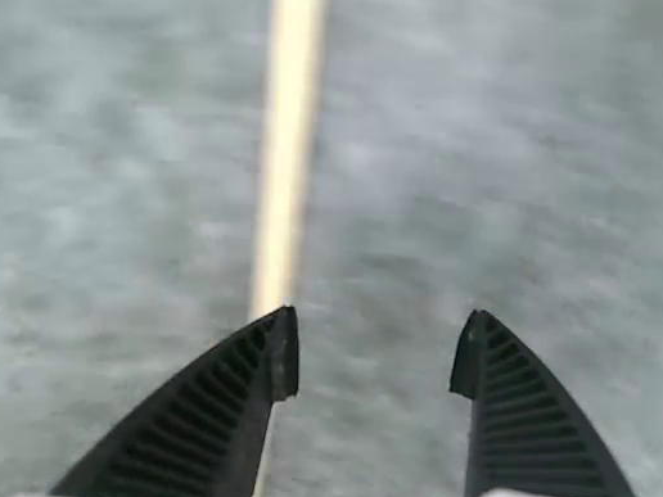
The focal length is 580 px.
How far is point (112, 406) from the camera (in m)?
0.157
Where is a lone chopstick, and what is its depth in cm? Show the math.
Pixel: (288, 120)
Endpoints: (267, 121), (311, 124)
Apparent span = √((311 − 267)² + (124 − 121)²) = 44 px
Physical span ≈ 1.0 cm
Distance from the camera = focal length × physical span / apparent span = 580 × 1.0 / 44 = 13.2 cm
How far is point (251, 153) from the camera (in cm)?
13.4
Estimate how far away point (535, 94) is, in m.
0.133
